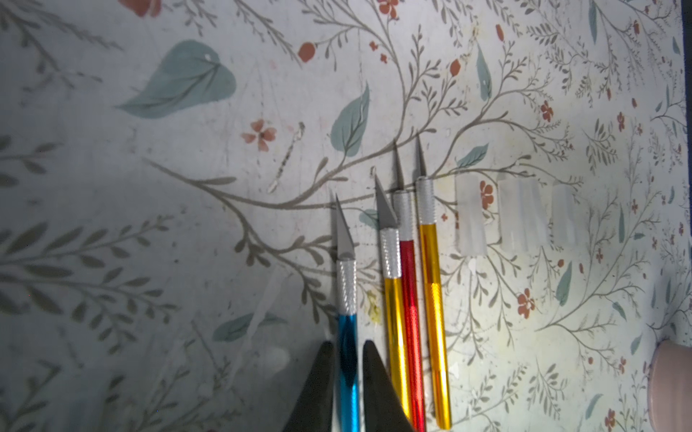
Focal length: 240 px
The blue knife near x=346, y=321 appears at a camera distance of 4 in.
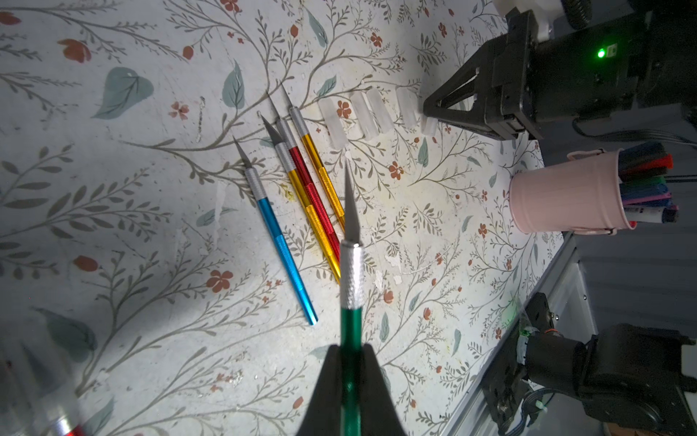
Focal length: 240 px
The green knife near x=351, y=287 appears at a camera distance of 3 in.
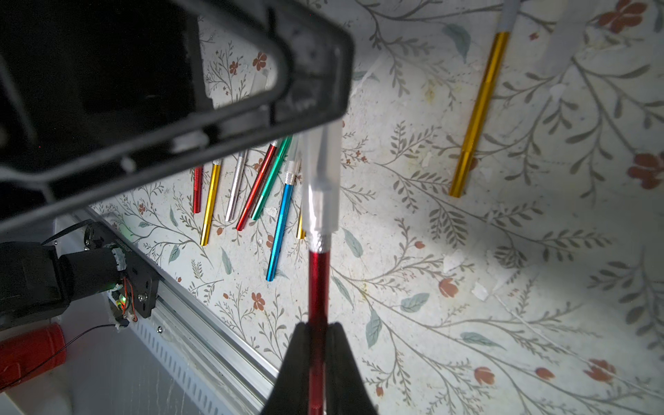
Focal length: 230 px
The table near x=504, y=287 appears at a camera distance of 6 in.
